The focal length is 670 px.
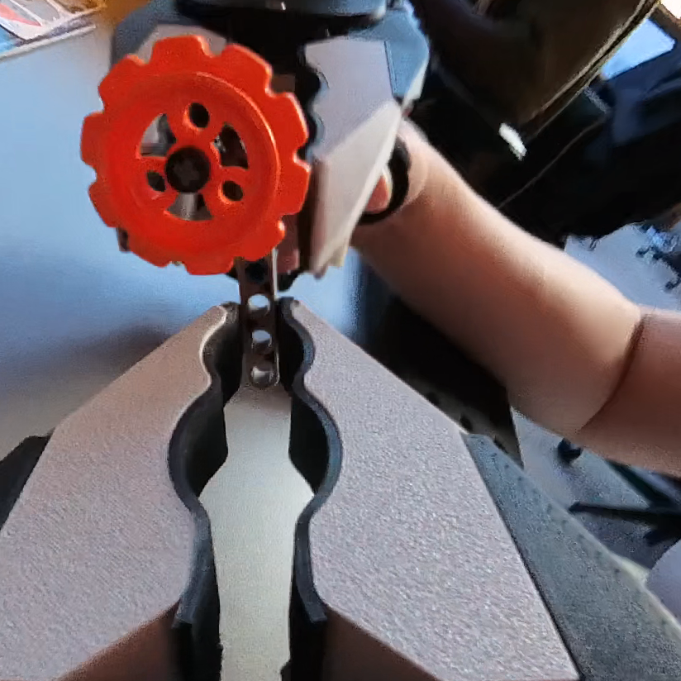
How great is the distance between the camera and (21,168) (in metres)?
0.288

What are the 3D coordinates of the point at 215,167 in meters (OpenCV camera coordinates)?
(-0.022, -0.029, 0.111)

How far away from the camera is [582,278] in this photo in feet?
1.273

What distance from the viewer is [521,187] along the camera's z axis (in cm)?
126.2

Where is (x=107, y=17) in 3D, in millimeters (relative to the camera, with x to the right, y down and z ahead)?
(-163, -223, 454)

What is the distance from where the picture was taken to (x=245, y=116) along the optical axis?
4.28 inches

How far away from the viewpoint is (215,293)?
0.320 metres

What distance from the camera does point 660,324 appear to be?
40.6 centimetres

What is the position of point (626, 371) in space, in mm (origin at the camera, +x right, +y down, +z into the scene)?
(160, 18, 401)

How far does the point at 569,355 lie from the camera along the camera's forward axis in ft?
1.243

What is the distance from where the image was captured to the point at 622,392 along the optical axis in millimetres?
399

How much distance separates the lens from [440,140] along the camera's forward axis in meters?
1.139
